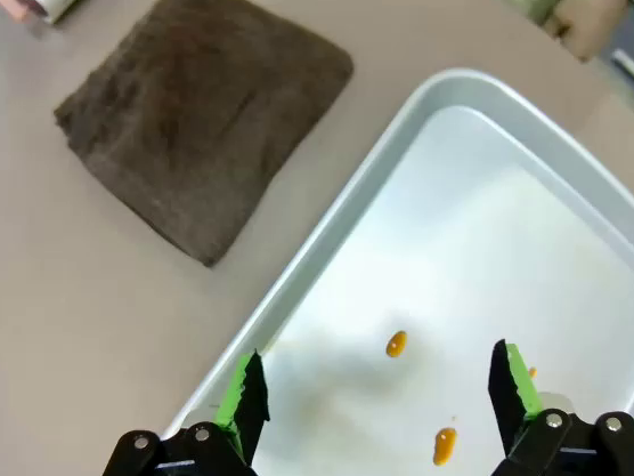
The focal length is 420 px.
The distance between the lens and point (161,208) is 23.8 cm.
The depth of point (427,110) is 25.9 cm.
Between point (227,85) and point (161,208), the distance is 9.2 cm.
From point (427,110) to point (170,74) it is 17.3 cm.
